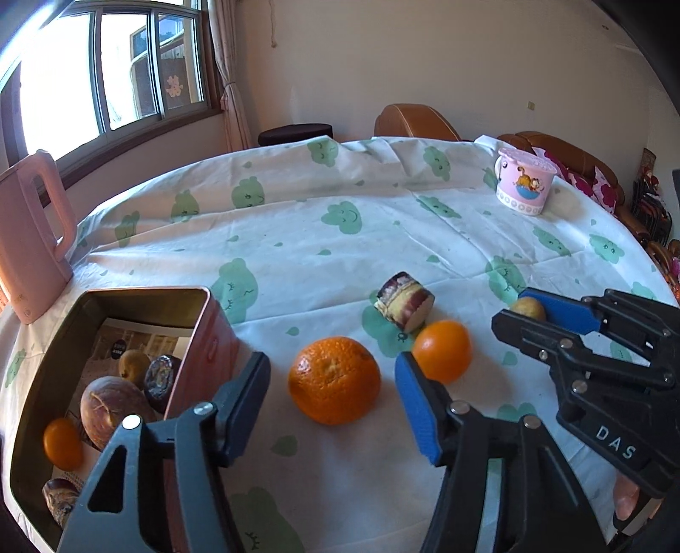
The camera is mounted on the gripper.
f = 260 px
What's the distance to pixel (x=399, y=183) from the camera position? It's roughly 33.6 cm from the lens.
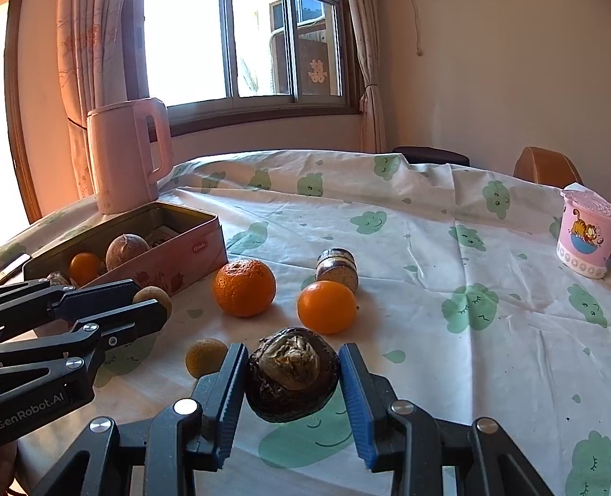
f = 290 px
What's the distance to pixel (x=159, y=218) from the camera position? It's roughly 35.4 cm from the lens.
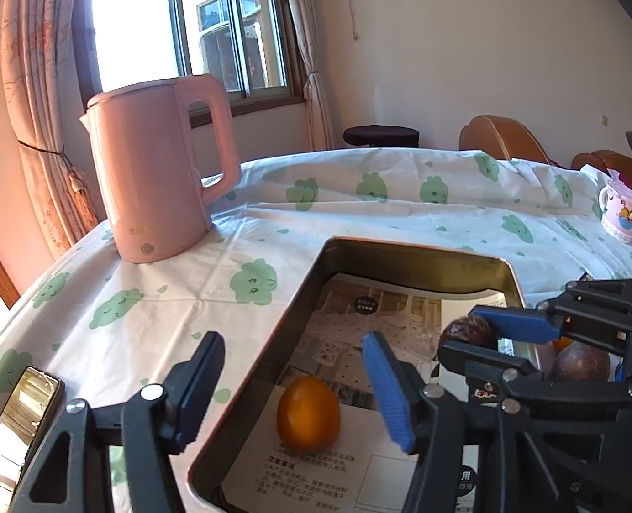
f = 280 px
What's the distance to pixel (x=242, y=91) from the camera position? It's roughly 153.3 cm from the lens.
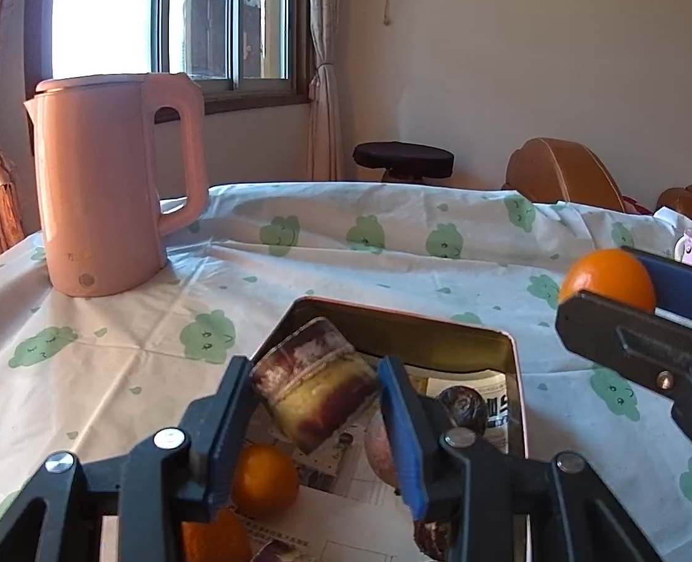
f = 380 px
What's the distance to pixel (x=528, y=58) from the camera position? It's roughly 193.9 cm from the lens.
